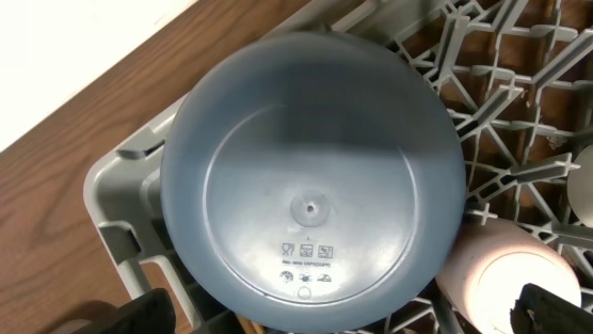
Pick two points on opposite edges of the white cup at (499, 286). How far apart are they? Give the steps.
Real size ≈ 5.7 cm
Endpoints: (467, 319), (543, 243)
Size in pixels = √((543 − 467)² + (319 − 243)²) = 107 px
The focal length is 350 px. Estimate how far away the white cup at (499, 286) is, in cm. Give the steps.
Depth = focal length × real size ÷ size in pixels = 350 × 5.7 ÷ 107 = 18.6 cm
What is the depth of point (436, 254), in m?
0.200
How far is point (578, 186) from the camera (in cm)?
23.9
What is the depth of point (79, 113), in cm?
36.0
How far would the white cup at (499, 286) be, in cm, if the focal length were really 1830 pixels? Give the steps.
Depth = focal length × real size ÷ size in pixels = 1830 × 5.7 ÷ 107 = 97.5 cm
